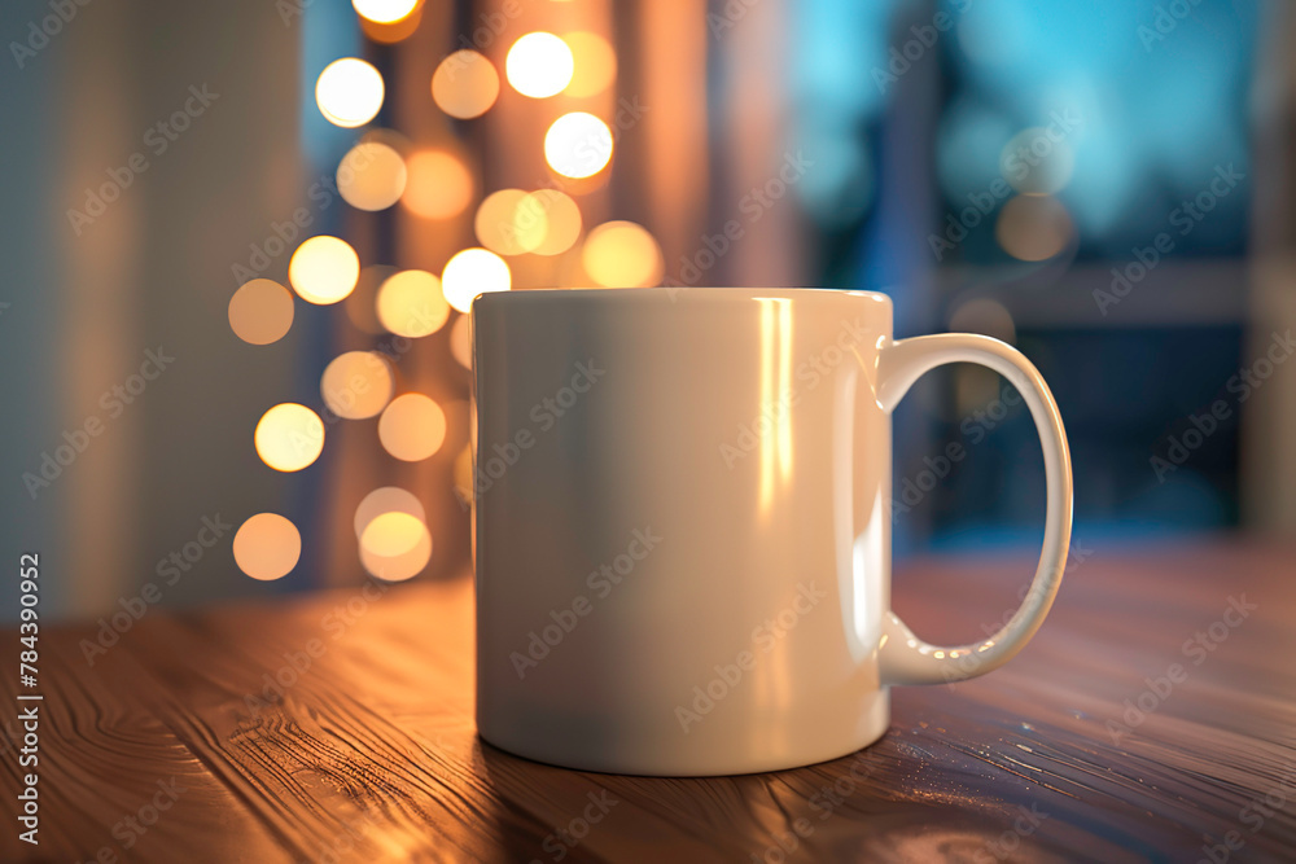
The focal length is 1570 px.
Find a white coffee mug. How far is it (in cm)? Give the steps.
Position in the image: (705, 526)
Endpoints: (477, 588), (1063, 433)
Size in pixels = √((1063 - 477)² + (588 - 433)²) = 606 px
Real size ≈ 11.7 cm
Distance from the camera = focal length · real size / size in pixels = 1570 · 11.7 / 606 = 30.3 cm
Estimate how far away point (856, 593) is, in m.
0.315
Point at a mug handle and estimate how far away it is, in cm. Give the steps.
Position in the image: (1058, 514)
Endpoints: (975, 675), (985, 336)
Size in pixels = √((985 - 975)² + (675 - 336)²) = 339 px
Real size ≈ 7.0 cm
Distance from the camera = focal length · real size / size in pixels = 1570 · 7.0 / 339 = 32.4 cm
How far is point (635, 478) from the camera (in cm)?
30.0
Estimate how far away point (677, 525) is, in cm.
29.9
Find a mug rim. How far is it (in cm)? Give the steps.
Position in the image: (682, 289)
Endpoints: (476, 297), (888, 297)
Size in pixels = 888 - 476 = 412 px
Real size ≈ 7.9 cm
Distance from the camera = focal length · real size / size in pixels = 1570 · 7.9 / 412 = 30.1 cm
